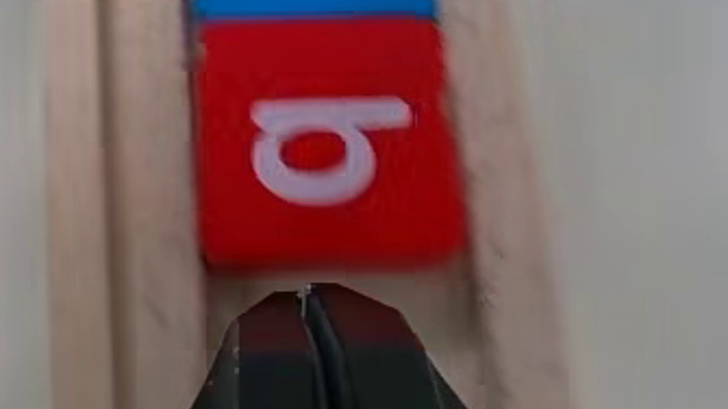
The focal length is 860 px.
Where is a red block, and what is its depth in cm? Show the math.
Position in the image: (327, 142)
Edges: (197, 147), (452, 140)
Apparent span = sqrt((452 - 197)^2 + (147 - 140)^2) = 255 px
Actual span ≈ 3.0 cm
Depth = focal length * actual span / apparent span = 860 * 3.0 / 255 = 10.1 cm
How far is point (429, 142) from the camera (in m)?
0.102
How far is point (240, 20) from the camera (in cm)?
10.5
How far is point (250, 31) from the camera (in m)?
0.104
